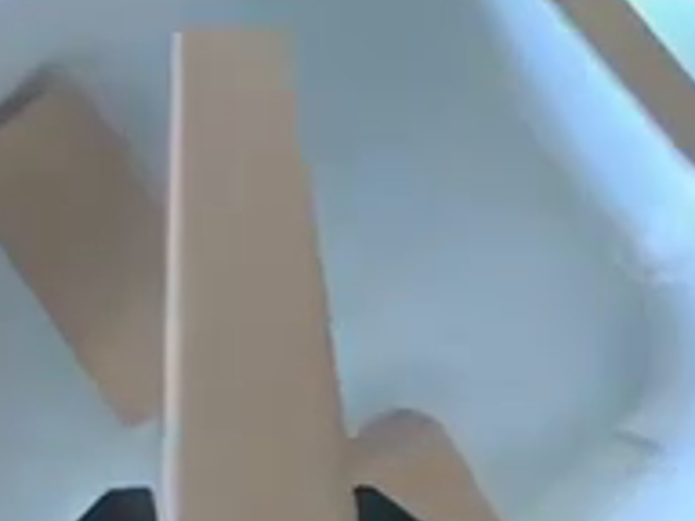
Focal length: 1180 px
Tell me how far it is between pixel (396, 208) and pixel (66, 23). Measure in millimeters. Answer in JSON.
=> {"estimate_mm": 74}
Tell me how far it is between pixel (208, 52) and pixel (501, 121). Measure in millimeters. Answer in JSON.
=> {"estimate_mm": 106}
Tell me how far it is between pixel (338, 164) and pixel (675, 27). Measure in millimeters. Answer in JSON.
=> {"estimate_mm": 81}
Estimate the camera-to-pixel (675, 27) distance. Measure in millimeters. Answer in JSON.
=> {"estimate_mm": 171}
